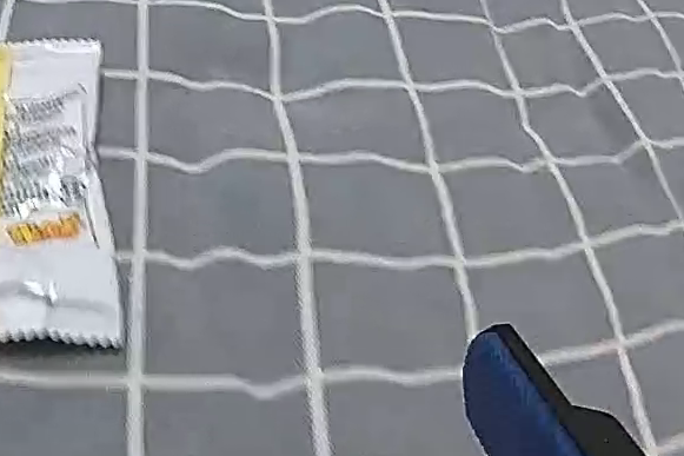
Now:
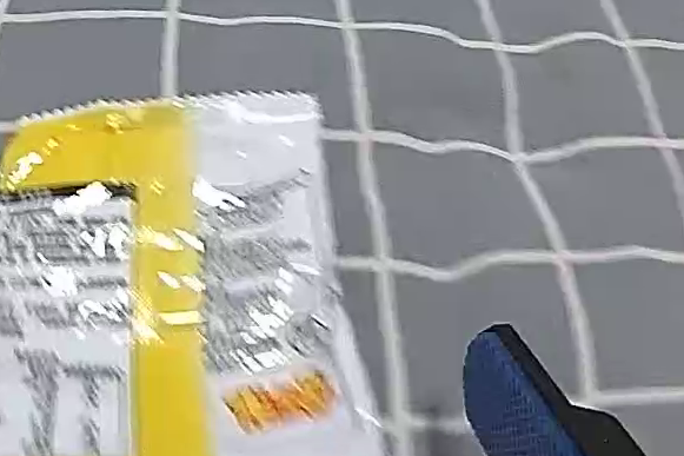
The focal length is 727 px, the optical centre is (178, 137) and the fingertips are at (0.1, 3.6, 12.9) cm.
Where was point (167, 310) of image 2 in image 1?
out of view
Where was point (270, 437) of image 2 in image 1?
[32, 249]
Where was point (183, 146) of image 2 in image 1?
[1, 75]
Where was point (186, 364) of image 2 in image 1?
out of view
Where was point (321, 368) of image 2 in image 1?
[78, 211]
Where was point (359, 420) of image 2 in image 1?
[98, 242]
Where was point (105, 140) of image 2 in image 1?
out of view
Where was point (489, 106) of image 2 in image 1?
[256, 61]
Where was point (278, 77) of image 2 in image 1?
[78, 31]
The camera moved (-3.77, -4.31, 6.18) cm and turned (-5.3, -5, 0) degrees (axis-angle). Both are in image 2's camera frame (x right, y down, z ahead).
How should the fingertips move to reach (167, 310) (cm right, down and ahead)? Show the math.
Match in image 1: out of view, so can't triangulate
Estimated depth ≈ 14.1 cm
Right of the camera = (x − centre x) × depth / focal length = (167 − 178) × 14.1 / 727 = -0.2 cm
Down from the camera = (y − centre y) × depth / focal length = (310 − 137) × 14.1 / 727 = 3.4 cm
From the fingertips = (right, down, depth) − fingertips = (-0.2, 3.4, 14.1) − (0.1, 3.6, 12.9) = (-0.3, -0.2, 1.2) cm
Between the fingers? maybe
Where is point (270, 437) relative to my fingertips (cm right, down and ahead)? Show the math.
Match in image 1: (32, 249)
Lens distortion: large, but it mostly cancels out here
Without the rotation = (32, 249) rotated by (5.3, 5, 0) degrees = (98, 180)
Shift in y = 180 − 437 = -257 px
Pixels from centre = 180 − 137 = 43 px
Depth = (focal length × move down − pixels from centre × move ahead) / shift = (727 × (-4.31) − 43 × 6.18) / (-257) = (-3133.37 − 265.74) / (-257) = -3399.11 / (-257) = 13.2 cm
Right of the camera ≈ 1.8 cm
Down from the camera ≈ 5.8 cm
From the fingertips = (right, down, depth) − fingertips = (1.8, 5.8, 13.2) − (0.1, 3.6, 12.9) = (1.7, 2.2, 0.3) cm
Between the fingers? no
